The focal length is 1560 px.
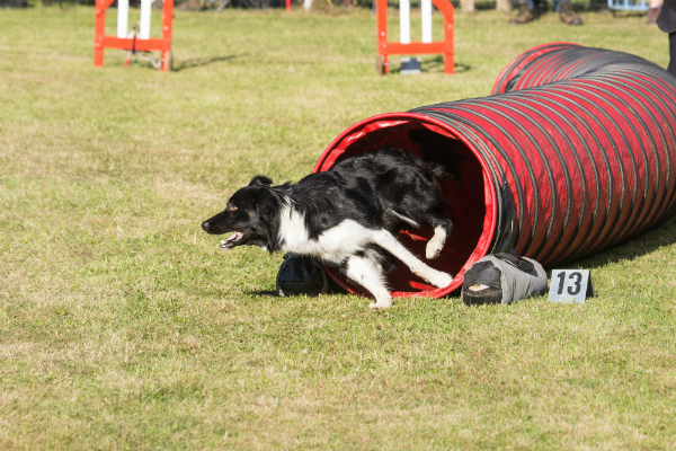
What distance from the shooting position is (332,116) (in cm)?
2428

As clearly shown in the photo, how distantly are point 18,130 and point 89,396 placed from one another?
586 inches

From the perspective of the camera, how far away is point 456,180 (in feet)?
45.6

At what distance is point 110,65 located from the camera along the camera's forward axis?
32656mm

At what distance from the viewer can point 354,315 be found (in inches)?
440

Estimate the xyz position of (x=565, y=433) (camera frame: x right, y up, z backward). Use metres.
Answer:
(1.10, -1.01, -7.54)

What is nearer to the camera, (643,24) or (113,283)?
(113,283)

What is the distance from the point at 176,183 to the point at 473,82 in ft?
37.5

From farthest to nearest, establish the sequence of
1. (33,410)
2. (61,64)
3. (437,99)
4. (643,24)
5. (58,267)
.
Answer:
(643,24)
(61,64)
(437,99)
(58,267)
(33,410)

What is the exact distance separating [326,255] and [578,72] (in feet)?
23.3

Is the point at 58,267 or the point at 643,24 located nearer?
the point at 58,267

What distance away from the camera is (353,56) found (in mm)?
35469

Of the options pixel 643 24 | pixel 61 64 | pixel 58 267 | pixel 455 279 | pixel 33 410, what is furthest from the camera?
pixel 643 24

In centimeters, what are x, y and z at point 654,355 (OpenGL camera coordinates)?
(188, -78, -928)

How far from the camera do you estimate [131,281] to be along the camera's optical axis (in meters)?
12.9

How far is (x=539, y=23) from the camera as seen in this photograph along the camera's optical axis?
47.5m

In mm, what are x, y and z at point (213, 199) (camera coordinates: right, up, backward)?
(-1424, 303, -17812)

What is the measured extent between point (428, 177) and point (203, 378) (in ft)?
14.5

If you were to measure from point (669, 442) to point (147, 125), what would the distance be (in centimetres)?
1722

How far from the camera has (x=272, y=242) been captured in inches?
450

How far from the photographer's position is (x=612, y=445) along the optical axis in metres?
7.24

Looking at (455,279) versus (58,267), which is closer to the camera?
(455,279)

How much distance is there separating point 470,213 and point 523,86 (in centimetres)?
449
